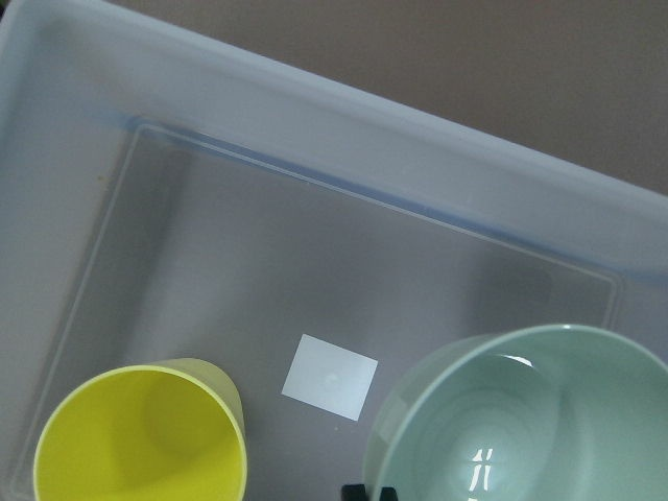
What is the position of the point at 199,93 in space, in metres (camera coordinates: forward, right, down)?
(0.215, -0.060, -0.071)

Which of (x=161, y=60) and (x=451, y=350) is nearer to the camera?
(x=161, y=60)

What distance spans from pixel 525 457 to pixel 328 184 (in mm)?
168

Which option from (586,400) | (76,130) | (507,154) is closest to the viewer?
(507,154)

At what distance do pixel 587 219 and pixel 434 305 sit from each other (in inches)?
3.58

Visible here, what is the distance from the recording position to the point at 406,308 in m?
0.273

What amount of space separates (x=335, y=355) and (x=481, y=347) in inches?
3.92

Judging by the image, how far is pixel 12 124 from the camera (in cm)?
18.2

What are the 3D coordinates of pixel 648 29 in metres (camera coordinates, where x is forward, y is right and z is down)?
(0.295, 0.192, -0.137)

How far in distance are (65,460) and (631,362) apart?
0.221 metres

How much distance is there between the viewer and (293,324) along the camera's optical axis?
0.878ft

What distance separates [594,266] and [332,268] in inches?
6.01

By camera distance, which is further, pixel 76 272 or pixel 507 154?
pixel 76 272

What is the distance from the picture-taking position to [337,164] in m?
0.256

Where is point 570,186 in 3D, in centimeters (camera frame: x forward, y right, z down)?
(18.9, 9.2, -2.6)

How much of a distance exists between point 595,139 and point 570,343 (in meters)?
0.155

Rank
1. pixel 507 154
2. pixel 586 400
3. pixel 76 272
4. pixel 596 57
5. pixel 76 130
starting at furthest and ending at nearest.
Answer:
1. pixel 596 57
2. pixel 76 272
3. pixel 76 130
4. pixel 586 400
5. pixel 507 154

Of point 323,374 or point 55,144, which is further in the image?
point 323,374

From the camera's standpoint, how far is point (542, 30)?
290 millimetres

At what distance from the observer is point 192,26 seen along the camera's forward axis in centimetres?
27.5

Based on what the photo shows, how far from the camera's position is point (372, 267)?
0.273m

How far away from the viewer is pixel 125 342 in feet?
0.855

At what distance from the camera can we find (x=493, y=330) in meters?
0.276
